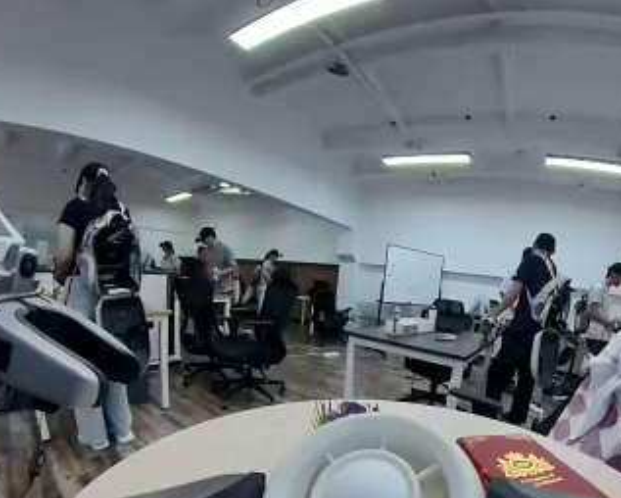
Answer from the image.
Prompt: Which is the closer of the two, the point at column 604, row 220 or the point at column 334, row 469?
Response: the point at column 334, row 469

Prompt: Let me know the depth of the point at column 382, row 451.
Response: 0.08 meters

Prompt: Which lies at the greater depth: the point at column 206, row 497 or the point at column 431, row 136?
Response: the point at column 431, row 136

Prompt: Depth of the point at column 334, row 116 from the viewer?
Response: 4.67 meters

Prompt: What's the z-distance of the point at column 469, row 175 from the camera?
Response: 4.83 meters

